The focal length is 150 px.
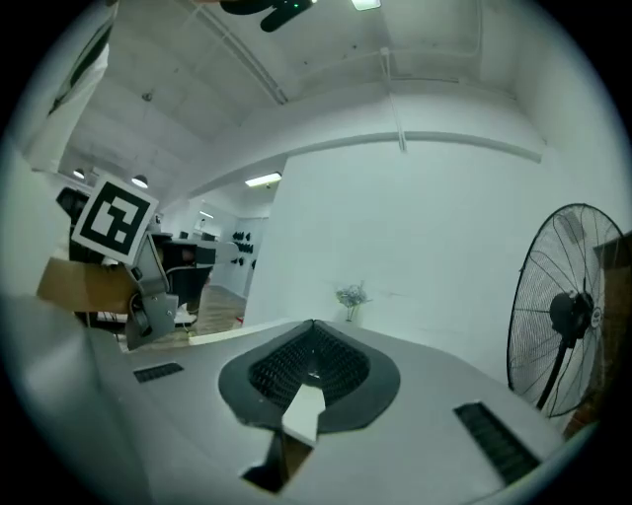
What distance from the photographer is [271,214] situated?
130.7cm

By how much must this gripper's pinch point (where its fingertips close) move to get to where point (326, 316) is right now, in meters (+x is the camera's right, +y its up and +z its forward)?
(0.070, -0.353, 0.757)

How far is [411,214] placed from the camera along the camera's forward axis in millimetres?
796

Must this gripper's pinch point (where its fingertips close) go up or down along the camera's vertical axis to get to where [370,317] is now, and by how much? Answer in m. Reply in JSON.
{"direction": "down", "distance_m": 0.320}

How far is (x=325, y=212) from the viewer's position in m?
1.06

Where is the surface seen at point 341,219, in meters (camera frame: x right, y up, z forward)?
(0.170, 0.206, 0.989)

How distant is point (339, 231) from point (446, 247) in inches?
25.75

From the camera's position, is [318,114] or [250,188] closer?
[318,114]

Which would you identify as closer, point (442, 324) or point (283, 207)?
point (442, 324)

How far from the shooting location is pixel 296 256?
1.07 metres

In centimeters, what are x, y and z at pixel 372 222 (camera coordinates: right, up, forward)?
(35.4, 17.2, 89.0)

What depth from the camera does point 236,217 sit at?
13.853 feet

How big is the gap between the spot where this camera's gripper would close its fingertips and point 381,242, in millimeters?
836

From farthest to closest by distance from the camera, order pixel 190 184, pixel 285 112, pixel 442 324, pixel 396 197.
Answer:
pixel 190 184, pixel 285 112, pixel 396 197, pixel 442 324

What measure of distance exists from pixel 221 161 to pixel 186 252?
2.94 meters

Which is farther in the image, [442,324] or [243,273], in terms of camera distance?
[243,273]

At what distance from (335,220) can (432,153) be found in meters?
0.89

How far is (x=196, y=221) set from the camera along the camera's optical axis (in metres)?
3.44

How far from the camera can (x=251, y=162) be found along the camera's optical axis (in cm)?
163.2

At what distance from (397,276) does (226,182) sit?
2.64 m

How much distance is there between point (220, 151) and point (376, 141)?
9.450ft

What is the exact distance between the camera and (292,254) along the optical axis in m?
1.09

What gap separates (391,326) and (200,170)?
13.606 ft

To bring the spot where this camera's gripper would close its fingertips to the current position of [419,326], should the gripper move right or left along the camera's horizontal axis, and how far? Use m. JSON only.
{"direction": "right", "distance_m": 0.541}

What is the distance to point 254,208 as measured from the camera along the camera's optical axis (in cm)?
381.7

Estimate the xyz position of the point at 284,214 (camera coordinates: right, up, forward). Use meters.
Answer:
(-0.264, 0.300, 1.229)

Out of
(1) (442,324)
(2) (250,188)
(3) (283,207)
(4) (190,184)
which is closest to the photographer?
(1) (442,324)
